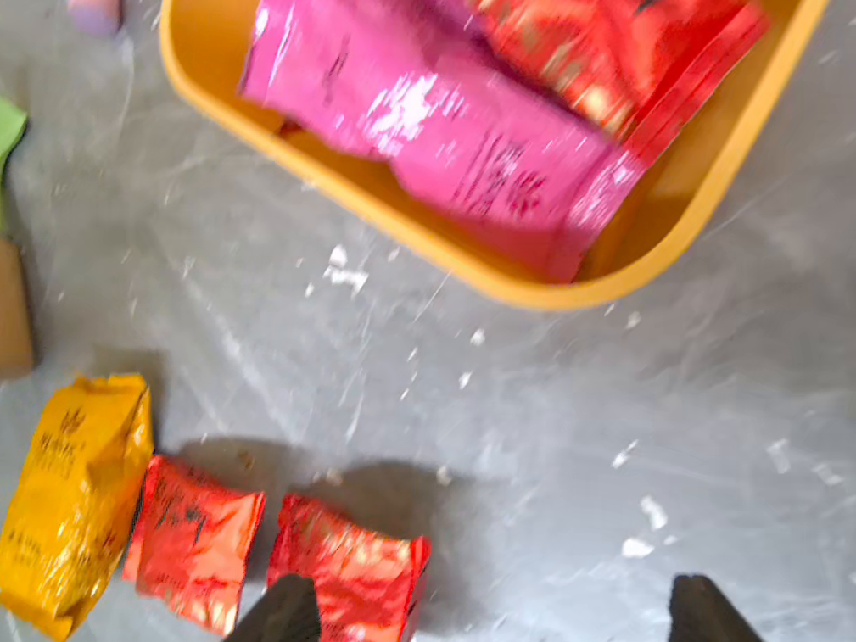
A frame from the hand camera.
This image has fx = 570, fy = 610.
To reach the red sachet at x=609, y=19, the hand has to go right.
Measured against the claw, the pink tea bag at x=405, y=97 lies left.
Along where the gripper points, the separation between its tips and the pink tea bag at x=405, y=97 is 12.7 cm.
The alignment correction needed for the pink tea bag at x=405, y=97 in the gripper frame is 2.6 cm left and 5.4 cm up.
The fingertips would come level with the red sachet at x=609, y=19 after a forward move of 12.2 cm.
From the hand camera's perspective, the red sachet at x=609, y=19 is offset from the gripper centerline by 7.6 cm up.
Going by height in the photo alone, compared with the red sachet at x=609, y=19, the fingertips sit lower.
